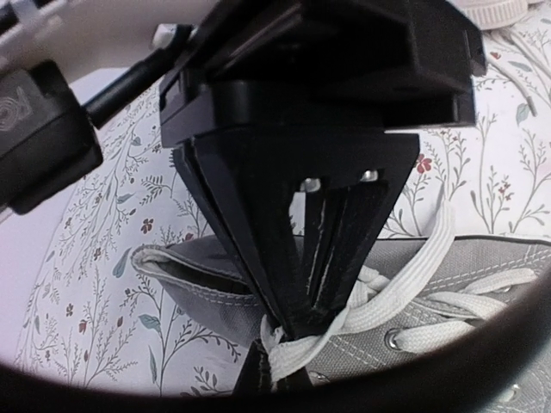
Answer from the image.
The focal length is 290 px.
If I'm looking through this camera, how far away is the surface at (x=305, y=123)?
Close to 5.9 cm.
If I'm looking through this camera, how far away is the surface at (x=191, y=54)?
Close to 6.2 cm.
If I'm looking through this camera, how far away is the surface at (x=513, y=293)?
Close to 8.4 cm.
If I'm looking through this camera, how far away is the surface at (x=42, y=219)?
Close to 34.4 cm.
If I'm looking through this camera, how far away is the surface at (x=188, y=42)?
Close to 6.3 cm.
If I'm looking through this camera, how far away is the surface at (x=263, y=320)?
Close to 9.6 cm.
